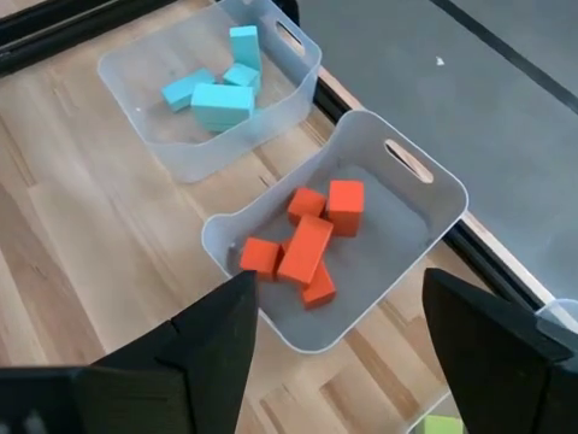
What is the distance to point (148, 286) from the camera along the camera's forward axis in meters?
0.382

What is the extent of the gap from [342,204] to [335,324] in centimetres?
11.3

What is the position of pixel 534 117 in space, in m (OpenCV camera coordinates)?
(1.019, -0.413, 1.561)

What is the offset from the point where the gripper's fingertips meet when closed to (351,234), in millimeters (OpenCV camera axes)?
(46, -1, 277)

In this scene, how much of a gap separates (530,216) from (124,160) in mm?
1402

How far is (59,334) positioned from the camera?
364 mm

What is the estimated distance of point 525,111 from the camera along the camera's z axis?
62.12 inches

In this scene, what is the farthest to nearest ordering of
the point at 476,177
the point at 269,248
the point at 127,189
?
1. the point at 476,177
2. the point at 127,189
3. the point at 269,248

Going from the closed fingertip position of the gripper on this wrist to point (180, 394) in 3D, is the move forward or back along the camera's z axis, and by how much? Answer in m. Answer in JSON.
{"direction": "back", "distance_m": 0.051}

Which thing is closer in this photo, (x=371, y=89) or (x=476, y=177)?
(x=476, y=177)

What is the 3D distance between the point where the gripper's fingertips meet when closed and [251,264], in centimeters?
25.0

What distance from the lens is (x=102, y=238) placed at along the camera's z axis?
40.6 centimetres

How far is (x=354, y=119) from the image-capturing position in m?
0.372

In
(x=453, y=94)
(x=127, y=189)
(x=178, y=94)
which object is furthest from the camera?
(x=453, y=94)

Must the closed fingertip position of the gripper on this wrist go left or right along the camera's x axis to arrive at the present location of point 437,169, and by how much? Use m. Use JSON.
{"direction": "right", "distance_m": 0.115}

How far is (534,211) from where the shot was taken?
1.370m

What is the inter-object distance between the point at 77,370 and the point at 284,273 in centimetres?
29.8

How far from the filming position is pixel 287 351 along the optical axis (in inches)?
13.87

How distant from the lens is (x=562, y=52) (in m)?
1.721

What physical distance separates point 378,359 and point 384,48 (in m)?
1.705

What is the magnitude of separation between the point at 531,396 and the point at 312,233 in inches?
11.41

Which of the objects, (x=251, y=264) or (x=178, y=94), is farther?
(x=178, y=94)

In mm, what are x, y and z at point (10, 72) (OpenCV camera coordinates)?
(-352, -182, 506)

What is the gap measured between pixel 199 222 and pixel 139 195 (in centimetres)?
7.5

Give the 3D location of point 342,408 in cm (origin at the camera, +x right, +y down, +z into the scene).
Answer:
(4.6, 16.4, 33.0)

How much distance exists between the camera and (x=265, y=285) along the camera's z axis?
38.0cm

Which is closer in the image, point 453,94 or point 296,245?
point 296,245
